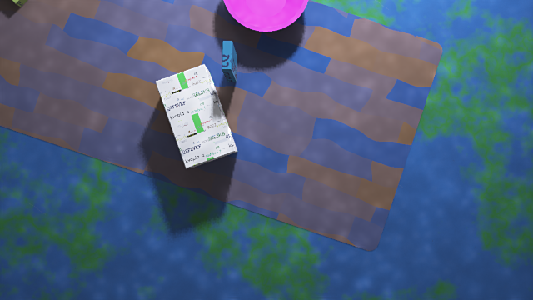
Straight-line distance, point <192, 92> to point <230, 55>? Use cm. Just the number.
6.3

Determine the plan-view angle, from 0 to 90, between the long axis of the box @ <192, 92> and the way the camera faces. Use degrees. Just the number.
19

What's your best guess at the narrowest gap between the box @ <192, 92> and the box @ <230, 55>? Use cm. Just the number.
1.7

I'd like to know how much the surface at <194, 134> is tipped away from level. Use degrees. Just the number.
0

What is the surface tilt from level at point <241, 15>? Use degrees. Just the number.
52

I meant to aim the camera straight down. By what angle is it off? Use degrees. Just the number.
1

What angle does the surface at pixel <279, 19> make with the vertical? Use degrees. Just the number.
39

